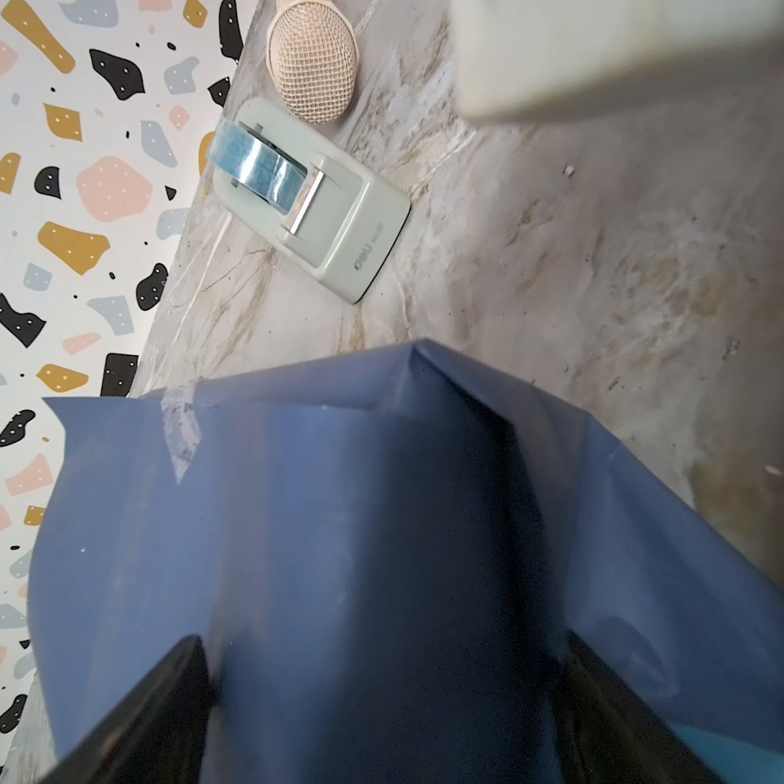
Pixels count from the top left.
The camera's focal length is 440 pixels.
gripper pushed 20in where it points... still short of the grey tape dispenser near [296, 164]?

nope

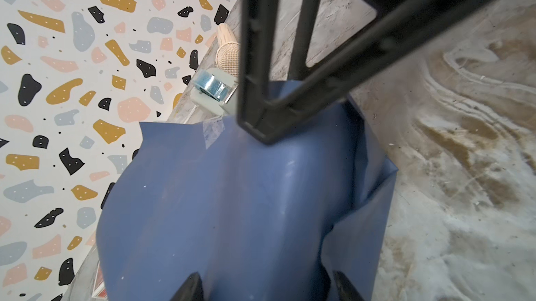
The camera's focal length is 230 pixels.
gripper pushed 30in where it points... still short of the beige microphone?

nope

